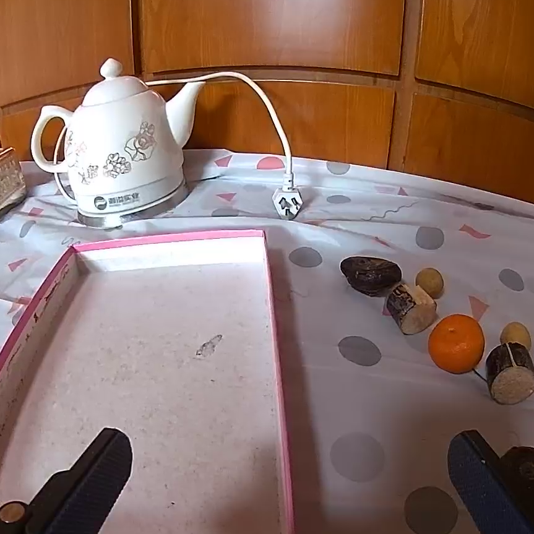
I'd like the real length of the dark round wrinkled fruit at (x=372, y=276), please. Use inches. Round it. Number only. 2
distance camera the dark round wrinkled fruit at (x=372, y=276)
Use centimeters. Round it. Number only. 29
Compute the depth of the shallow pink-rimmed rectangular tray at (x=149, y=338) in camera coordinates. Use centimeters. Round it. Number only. 26
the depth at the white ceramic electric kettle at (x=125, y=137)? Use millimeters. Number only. 351
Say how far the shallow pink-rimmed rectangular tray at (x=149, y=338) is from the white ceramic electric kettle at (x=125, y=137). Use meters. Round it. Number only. 0.24
